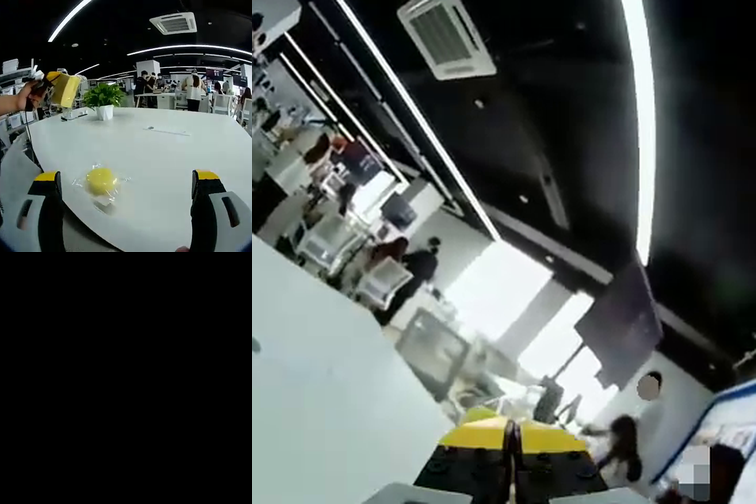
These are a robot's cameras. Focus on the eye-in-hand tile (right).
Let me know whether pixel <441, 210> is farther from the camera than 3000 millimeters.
Yep

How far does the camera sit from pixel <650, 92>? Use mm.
1247 millimeters

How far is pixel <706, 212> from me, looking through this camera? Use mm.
2042 millimeters

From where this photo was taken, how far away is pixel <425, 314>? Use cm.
153.2 centimeters

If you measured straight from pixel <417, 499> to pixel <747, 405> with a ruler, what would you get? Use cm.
357.6 centimeters

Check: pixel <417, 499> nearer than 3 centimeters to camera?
Nope

